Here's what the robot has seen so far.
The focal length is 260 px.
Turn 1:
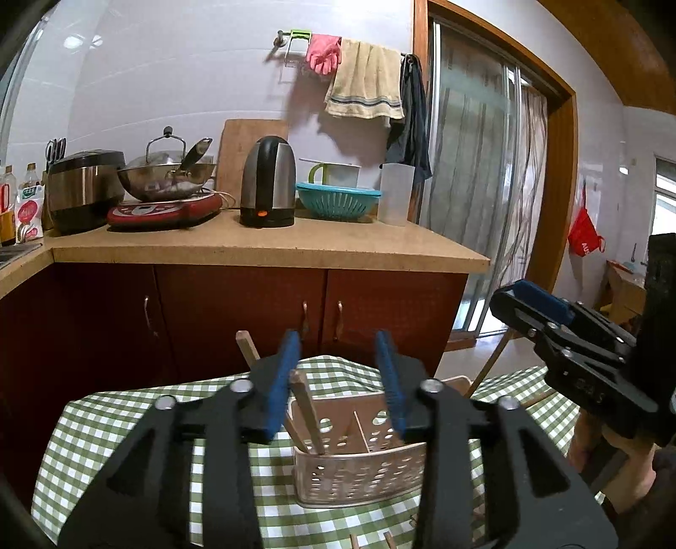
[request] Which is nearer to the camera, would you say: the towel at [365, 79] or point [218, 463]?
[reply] Point [218, 463].
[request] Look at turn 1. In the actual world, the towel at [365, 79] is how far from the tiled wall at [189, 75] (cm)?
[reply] 72.0 centimeters.
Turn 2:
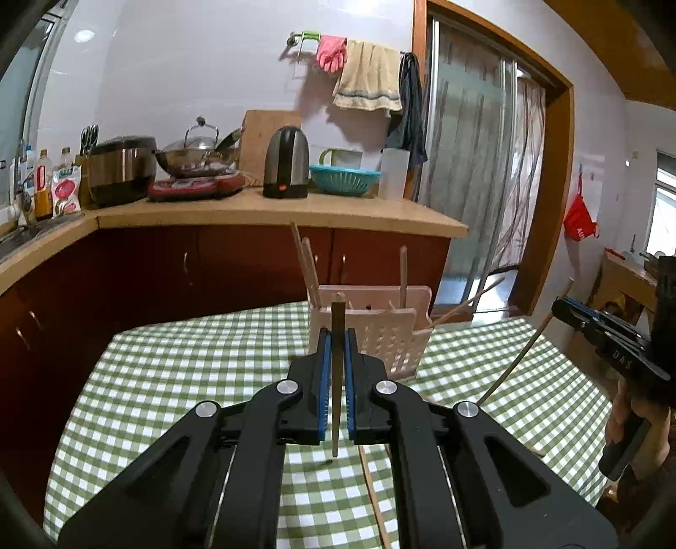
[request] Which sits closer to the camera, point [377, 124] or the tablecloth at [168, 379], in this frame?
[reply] The tablecloth at [168, 379].
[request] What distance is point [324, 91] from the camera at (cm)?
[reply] 97.2 centimeters.
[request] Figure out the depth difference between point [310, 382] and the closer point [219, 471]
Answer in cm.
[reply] 3.0 centimeters.
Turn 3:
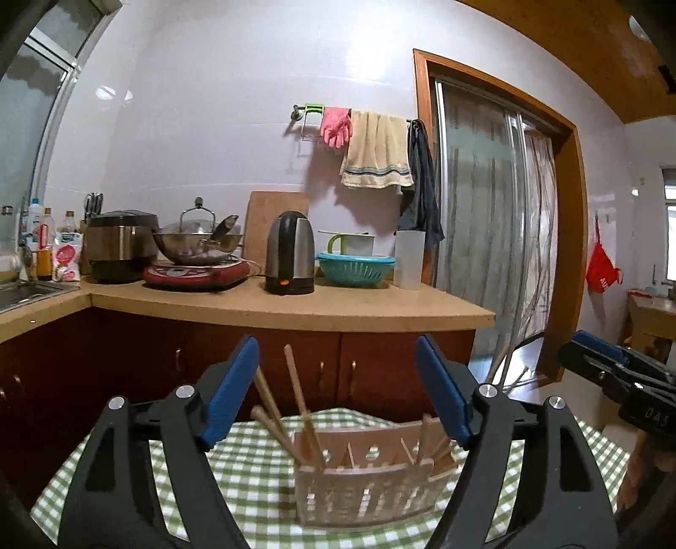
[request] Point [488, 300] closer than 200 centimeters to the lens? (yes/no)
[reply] Yes.
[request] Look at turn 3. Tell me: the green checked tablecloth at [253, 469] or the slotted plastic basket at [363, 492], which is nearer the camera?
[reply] The slotted plastic basket.
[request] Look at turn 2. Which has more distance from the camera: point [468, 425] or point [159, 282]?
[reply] Point [159, 282].
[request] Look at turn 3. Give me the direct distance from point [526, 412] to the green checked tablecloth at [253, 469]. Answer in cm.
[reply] 39.7 centimeters.
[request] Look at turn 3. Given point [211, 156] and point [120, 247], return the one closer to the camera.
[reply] Point [120, 247].
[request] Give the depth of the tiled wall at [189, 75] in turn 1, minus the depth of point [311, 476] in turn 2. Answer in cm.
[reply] 47.2 centimeters.
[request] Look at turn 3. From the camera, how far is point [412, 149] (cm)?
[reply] 101.9 centimeters.
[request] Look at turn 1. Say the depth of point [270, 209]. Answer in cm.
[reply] 60.0 centimeters.
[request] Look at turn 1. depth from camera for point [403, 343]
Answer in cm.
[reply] 63.9 centimeters.
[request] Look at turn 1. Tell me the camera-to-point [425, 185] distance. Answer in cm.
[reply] 118.5 centimeters.
